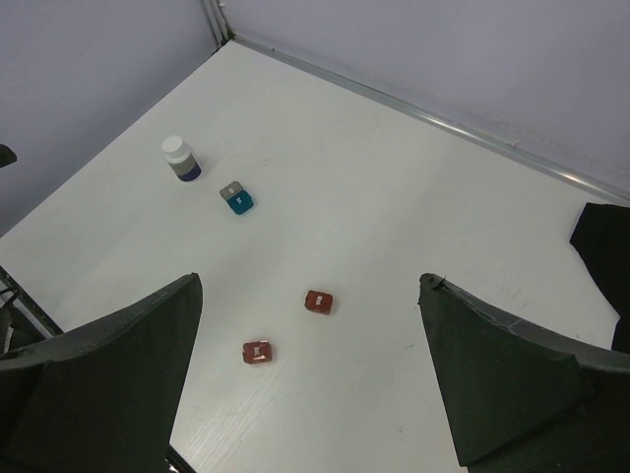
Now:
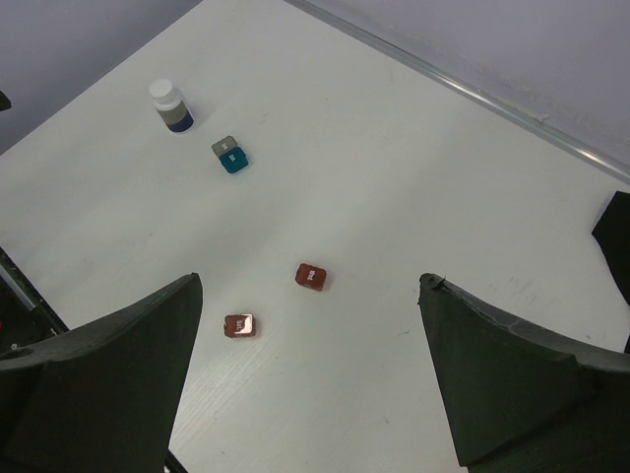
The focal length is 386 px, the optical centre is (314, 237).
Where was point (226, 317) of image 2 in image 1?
[244, 345]
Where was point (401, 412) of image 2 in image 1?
[412, 420]
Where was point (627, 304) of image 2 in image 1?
[610, 304]
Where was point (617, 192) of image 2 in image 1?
[588, 203]
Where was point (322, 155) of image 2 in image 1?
[320, 191]
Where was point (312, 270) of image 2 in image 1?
[319, 296]
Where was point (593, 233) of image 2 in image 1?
[570, 241]
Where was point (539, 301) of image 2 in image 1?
[530, 307]
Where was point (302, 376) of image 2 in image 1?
[318, 395]
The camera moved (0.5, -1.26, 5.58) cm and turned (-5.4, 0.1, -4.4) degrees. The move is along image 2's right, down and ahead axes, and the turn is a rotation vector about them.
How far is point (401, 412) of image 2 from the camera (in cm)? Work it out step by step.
In image 1: (412, 420)
Lens distortion: small
With the camera's turn undone = (412, 420) rotated by (5.4, -0.1, 4.4) degrees = (395, 384)
Shift in y = 384 - 412 = -28 px
Pixels from centre = 384 - 237 = 147 px
Depth = (focal length * move down - pixels from centre * move ahead) / shift = (386 * (-1.26) - 147 * 5.58) / (-28) = (-486.36 - 820.26) / (-28) = -1306.62 / (-28) = 46.7 cm
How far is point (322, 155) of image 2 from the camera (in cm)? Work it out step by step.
In image 1: (320, 191)
Lens distortion: small
With the camera's turn undone = (320, 191) rotated by (5.4, -0.1, 4.4) degrees = (324, 154)
Shift in x = 324 - 322 = 2 px, too small to triangulate
Depth by eye ≈ 63.1 cm
